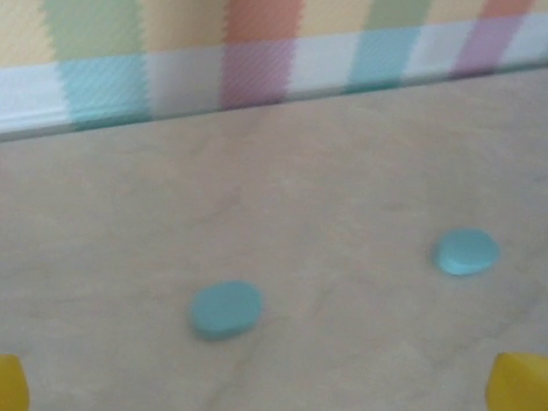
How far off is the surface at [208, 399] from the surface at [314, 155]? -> Approximately 29.0 centimetres.
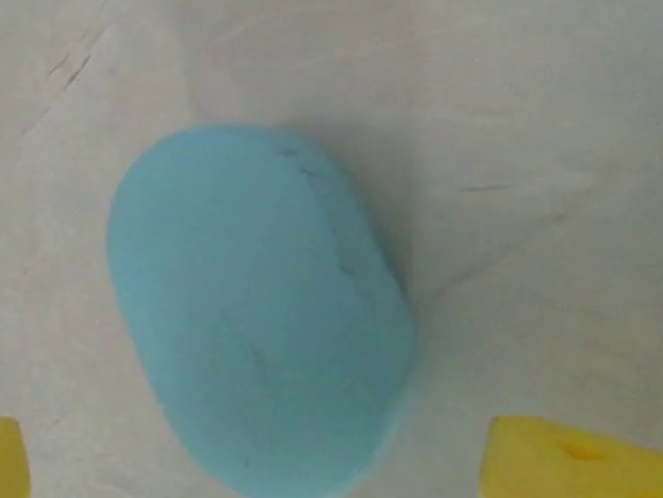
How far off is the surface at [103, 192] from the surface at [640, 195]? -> Approximately 10.0 centimetres.
